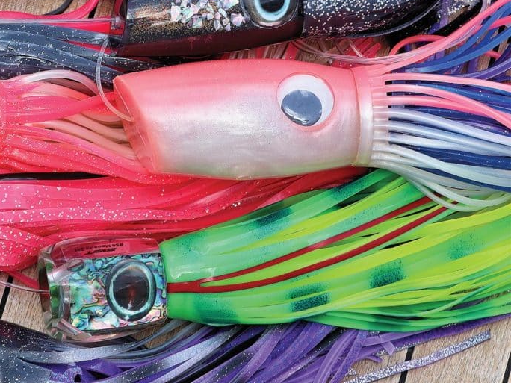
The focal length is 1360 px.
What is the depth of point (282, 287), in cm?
59.9
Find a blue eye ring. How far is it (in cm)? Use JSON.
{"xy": [259, 2], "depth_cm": 58.9}
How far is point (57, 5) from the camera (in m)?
0.633
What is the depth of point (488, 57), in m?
0.631
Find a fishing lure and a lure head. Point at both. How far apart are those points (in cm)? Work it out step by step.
Fishing lure: at (3, 214), depth ≈ 59.1 cm
Lure head: at (246, 117), depth ≈ 57.7 cm
Offset in the image plane ≈ 11.3 cm
Depth offset = 59.1 - 57.7 = 1.4 cm
Straight-line distance = sqrt(offset in the image plane^2 + depth offset^2) = sqrt(11.3^2 + 1.4^2) = 11.4 cm
